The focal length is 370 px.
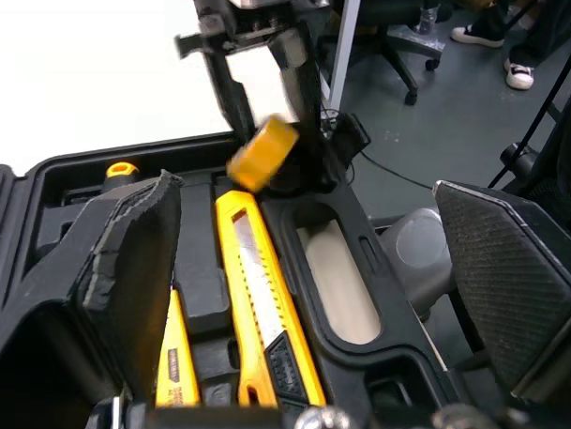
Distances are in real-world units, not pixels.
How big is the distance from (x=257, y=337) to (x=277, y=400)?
0.03m

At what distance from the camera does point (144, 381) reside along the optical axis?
0.225 ft

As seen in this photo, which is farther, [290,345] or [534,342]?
[290,345]

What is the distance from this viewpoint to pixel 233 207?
22.9cm

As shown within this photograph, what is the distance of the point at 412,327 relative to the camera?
0.587 feet

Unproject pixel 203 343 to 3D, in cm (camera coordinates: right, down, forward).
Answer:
(-4.0, 6.4, 18.0)

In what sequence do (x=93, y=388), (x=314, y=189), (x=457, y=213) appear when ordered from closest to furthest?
1. (x=93, y=388)
2. (x=457, y=213)
3. (x=314, y=189)

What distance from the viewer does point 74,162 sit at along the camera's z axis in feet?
0.76

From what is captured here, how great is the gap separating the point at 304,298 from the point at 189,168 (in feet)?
0.42

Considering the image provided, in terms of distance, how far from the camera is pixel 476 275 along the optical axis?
81 millimetres

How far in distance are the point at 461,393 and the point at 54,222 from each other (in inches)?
9.24

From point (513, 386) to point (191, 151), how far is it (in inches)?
8.84

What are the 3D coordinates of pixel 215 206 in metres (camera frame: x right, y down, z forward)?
(-0.045, -0.005, 0.235)

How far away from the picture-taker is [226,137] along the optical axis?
0.841ft

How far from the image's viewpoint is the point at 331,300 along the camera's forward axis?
0.20 meters

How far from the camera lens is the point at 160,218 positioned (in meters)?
0.08

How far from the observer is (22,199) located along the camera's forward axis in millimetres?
221

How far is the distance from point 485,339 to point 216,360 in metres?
0.13

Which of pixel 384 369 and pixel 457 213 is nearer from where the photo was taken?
pixel 457 213

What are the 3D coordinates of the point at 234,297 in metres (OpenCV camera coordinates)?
(-0.026, 0.043, 0.190)

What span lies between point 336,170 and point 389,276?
8.3 cm

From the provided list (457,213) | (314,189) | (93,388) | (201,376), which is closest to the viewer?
(93,388)

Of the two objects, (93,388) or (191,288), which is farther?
(191,288)
